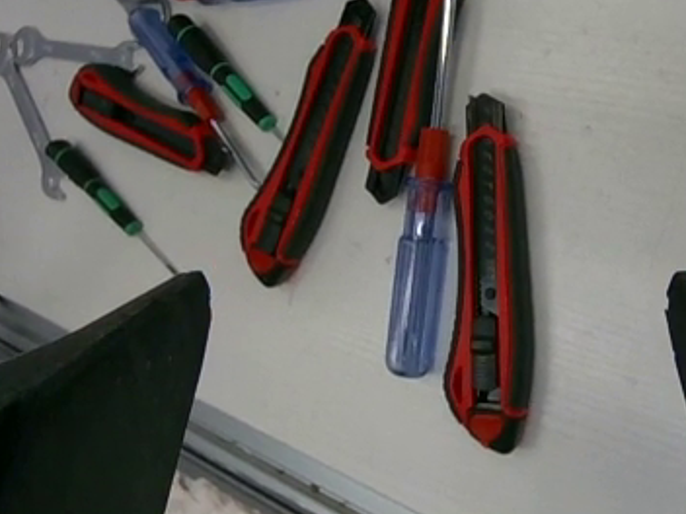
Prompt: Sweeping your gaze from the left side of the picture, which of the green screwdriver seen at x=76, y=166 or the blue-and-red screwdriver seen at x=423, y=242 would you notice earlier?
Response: the green screwdriver

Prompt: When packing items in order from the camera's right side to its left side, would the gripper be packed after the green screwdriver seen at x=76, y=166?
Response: no

